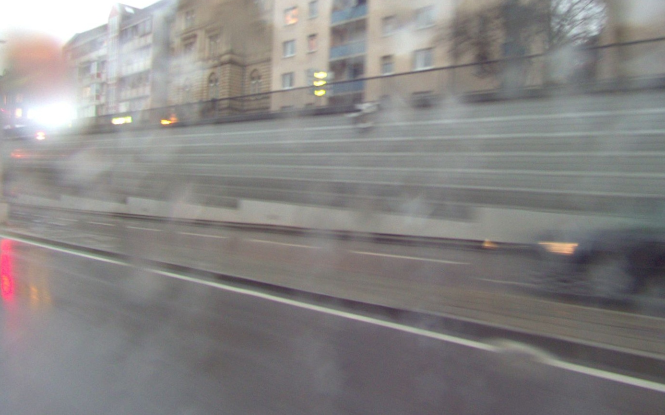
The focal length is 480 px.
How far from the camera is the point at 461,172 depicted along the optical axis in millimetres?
14644

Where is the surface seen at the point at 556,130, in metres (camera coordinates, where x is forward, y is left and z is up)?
(12.64, -6.07, 2.04)

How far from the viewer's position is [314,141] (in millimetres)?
19081

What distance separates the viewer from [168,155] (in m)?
27.4

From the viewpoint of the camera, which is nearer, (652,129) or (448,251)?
(652,129)

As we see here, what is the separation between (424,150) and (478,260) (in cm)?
383

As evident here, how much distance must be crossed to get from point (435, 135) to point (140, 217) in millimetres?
20748

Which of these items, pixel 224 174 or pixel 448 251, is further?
pixel 224 174

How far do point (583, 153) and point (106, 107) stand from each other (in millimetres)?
64938

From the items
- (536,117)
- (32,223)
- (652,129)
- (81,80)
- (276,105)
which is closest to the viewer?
(652,129)

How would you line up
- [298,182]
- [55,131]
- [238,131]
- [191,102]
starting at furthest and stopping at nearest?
1. [55,131]
2. [191,102]
3. [238,131]
4. [298,182]

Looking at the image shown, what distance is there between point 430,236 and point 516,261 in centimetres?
291

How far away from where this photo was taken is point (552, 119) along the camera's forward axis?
41.7ft

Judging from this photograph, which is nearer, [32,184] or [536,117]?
[536,117]

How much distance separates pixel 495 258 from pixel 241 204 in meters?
12.5

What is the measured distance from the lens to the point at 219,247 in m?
23.8

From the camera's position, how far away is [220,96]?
47.0 meters

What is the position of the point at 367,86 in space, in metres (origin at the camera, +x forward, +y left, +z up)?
(35.99, -2.70, 8.98)

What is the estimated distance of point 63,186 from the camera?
38.8 metres

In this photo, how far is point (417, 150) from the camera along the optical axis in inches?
620

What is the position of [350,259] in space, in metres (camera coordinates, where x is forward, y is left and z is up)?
(17.75, -0.69, -1.84)

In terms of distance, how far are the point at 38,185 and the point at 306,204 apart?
34537 millimetres

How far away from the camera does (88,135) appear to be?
3509 centimetres
